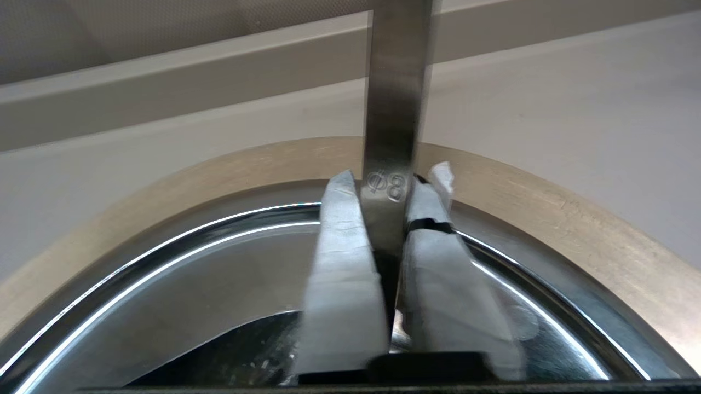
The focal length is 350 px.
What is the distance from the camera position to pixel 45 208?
161 millimetres

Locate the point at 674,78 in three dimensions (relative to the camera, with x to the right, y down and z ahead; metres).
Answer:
(0.155, -0.057, 0.168)

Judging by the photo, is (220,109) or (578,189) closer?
(578,189)

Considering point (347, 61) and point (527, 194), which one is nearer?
point (527, 194)

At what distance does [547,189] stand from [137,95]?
0.19m

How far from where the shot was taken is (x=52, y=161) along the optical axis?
17.6 cm

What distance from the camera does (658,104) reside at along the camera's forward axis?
6.33 inches

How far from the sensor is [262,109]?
183mm

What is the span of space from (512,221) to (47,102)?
0.22 metres

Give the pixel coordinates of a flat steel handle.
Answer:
[395,98]

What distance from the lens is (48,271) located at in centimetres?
13.2

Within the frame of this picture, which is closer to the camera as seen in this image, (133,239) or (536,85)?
(133,239)

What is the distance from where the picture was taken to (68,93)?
0.551 feet

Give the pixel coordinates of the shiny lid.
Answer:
(219, 273)

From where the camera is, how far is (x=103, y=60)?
19.0 cm

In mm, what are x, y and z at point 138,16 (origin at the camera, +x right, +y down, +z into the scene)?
(-107, -91, 176)

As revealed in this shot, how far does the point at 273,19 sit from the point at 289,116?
0.181ft

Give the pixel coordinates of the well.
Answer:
[547,219]

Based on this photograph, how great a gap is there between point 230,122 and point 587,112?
0.17m

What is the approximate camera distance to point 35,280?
0.13 meters
